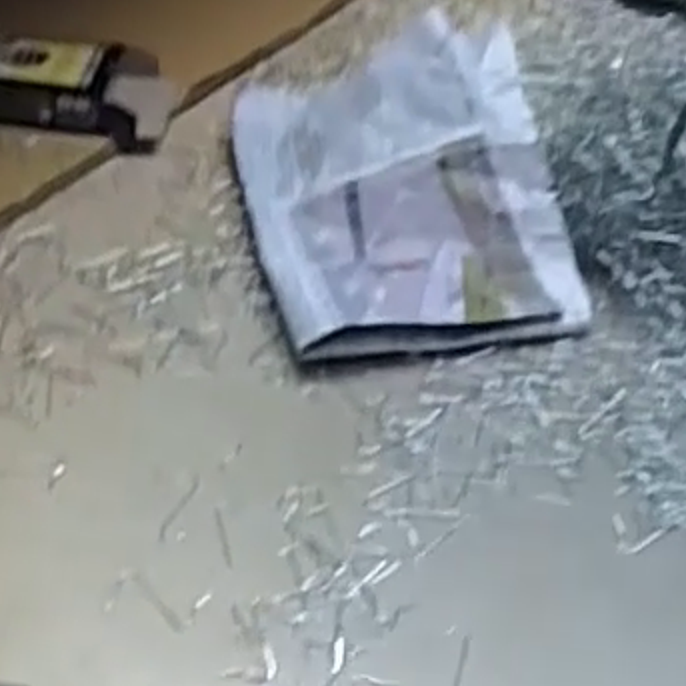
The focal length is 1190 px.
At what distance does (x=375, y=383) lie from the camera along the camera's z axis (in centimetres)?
53.0

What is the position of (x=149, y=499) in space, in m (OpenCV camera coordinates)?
(-0.077, 0.062, 0.474)

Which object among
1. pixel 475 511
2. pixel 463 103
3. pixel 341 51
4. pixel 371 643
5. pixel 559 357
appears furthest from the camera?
pixel 341 51

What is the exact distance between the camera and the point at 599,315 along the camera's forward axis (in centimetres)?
55.4

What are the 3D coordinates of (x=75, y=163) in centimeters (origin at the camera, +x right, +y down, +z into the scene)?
(-13.4, -8.9, 62.5)

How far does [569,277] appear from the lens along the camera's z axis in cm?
56.6

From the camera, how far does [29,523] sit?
1.534 feet

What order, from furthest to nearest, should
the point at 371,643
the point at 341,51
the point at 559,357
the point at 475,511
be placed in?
the point at 341,51, the point at 559,357, the point at 475,511, the point at 371,643

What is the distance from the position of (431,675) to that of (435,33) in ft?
1.103

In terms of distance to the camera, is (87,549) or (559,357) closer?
(87,549)

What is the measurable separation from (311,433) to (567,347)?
0.422 feet

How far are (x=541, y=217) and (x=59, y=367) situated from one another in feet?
0.771

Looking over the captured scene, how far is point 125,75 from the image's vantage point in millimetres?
657

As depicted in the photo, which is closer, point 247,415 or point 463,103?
point 247,415

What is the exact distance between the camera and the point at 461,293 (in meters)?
0.550

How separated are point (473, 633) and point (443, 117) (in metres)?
0.273

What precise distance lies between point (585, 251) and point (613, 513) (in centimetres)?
14.6

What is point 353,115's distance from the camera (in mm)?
615

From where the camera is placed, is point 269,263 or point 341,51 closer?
point 269,263

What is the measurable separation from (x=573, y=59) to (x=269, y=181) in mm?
230

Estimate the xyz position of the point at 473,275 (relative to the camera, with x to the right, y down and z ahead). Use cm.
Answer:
(6.2, -3.2, 56.5)

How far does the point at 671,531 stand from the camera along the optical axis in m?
0.470

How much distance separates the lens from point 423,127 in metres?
0.599
